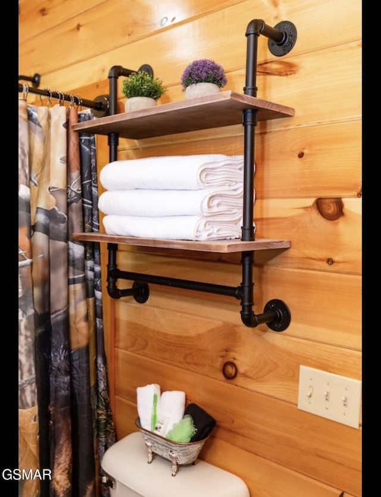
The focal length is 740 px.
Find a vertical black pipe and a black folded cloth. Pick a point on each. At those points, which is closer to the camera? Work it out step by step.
Vertical black pipe: pixel (250, 175), depth: about 176.1 cm
Black folded cloth: pixel (200, 421), depth: about 197.5 cm
Depths: 176.1 < 197.5
Closer: vertical black pipe
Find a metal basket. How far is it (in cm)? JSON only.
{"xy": [171, 448], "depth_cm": 195.3}
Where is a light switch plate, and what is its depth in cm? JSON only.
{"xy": [330, 396], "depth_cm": 178.9}
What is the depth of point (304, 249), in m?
1.84
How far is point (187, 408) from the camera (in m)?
2.03
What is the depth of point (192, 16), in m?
2.06
